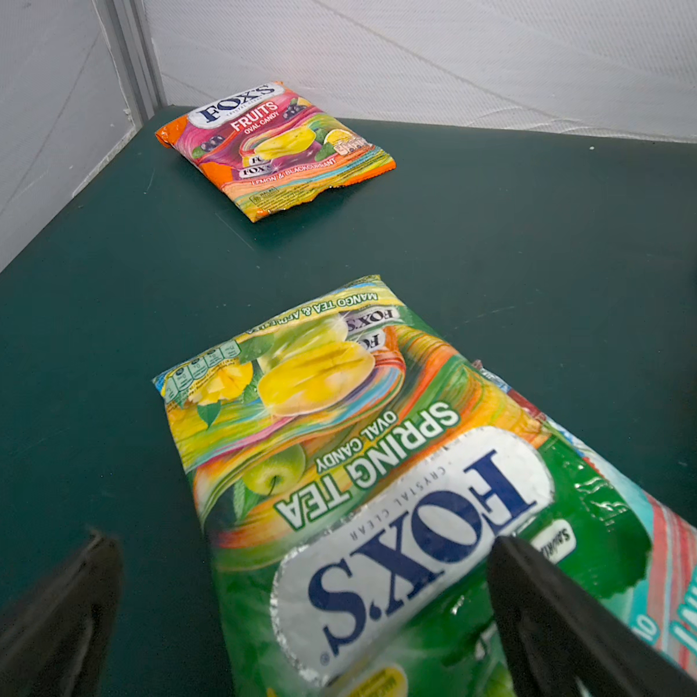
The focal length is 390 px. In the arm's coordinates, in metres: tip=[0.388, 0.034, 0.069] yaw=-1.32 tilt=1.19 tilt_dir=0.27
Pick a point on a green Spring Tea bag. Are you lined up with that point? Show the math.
Green Spring Tea bag: pixel (332, 434)
Going straight down, the gripper lands at: (307, 578)
Offset right in the picture ≈ 0.009 m
Offset up in the picture ≈ 0.045 m
Picture right, in the arm's axes = (cos(yaw), sin(yaw)) = (cos(-1.32), sin(-1.32)) = (0.248, -0.969)
Picture up, in the arm's axes = (-sin(yaw), cos(yaw)) = (0.969, 0.248)
Move = offset right × picture right + offset up × picture up = 0.009 × (0.248, -0.969) + 0.045 × (0.969, 0.248) = (0.046, 0.002) m
New position = tip + move = (0.388, 0.034) + (0.046, 0.002) = (0.434, 0.036) m
Length of the move = √(0.046² + 0.002²) = 0.046 m
Lined up (within 0.02 m)? 0.046 ≥ 0.02, so no
